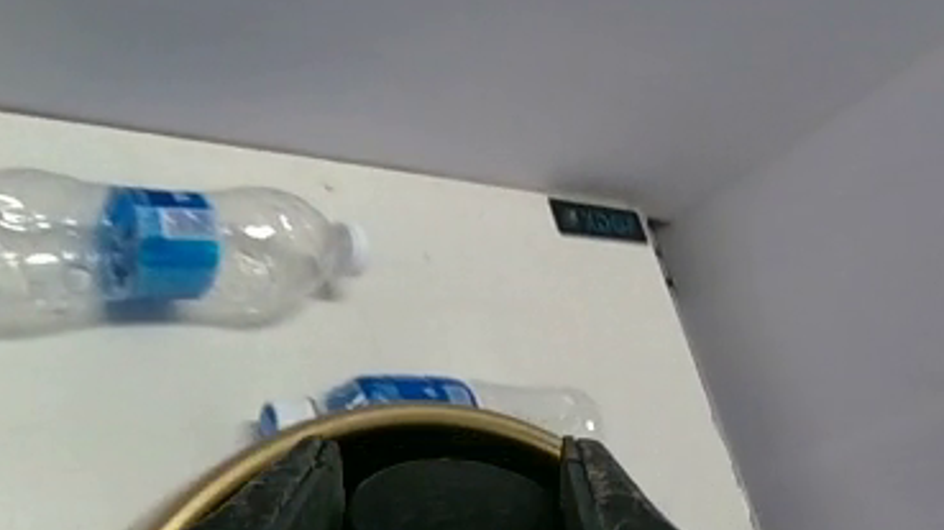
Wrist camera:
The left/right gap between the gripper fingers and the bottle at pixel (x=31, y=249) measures 227 mm to the left.
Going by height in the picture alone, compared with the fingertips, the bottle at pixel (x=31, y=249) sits higher.
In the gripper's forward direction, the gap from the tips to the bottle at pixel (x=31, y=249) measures 275 mm.
